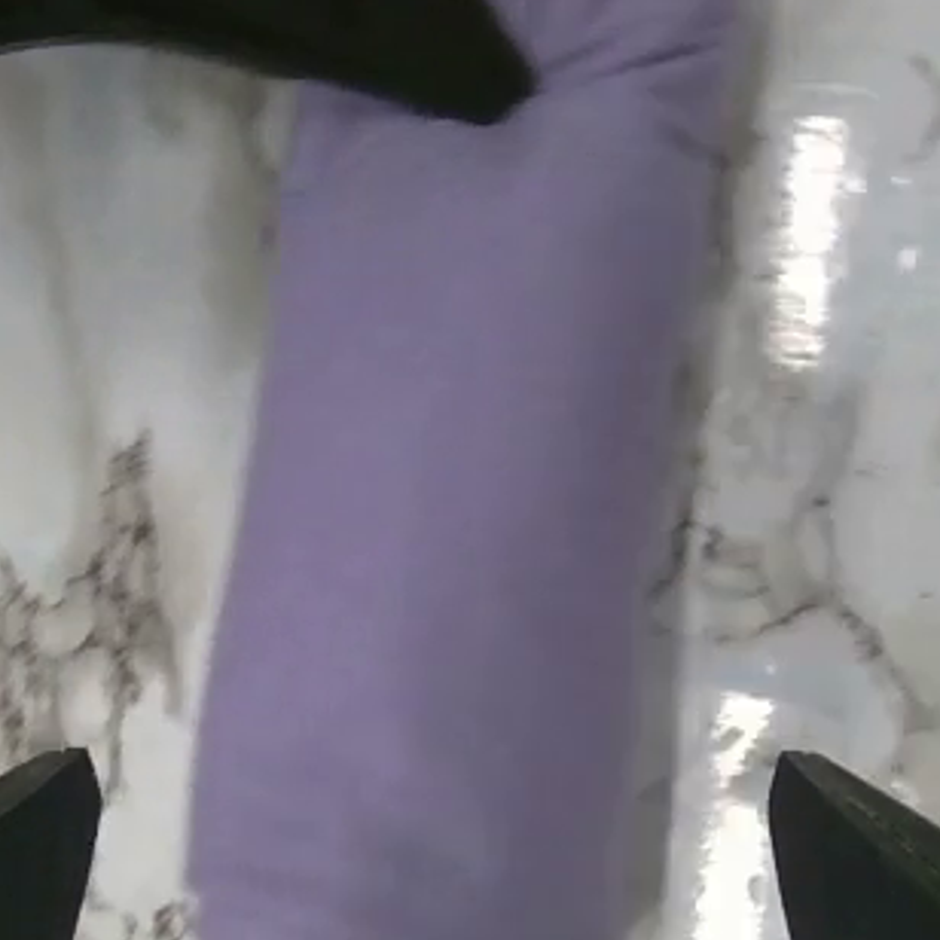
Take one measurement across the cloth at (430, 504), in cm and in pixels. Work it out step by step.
True size ~ 8.0 cm
Endpoints: (250, 482), (653, 533)
Apparent size = sqrt((653 - 250)**2 + (533 - 482)**2) = 406 px
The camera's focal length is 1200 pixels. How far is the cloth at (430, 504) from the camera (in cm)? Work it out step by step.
Distance from the camera = focal length * true size / apparent size = 1200 * 8.0 / 406 = 23.6 cm
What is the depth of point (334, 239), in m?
0.23
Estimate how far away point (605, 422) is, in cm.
22.6
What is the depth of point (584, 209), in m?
0.22
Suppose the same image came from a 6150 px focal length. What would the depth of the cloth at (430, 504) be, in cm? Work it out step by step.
Distance from the camera = focal length * true size / apparent size = 6150 * 8.0 / 406 = 121.2 cm
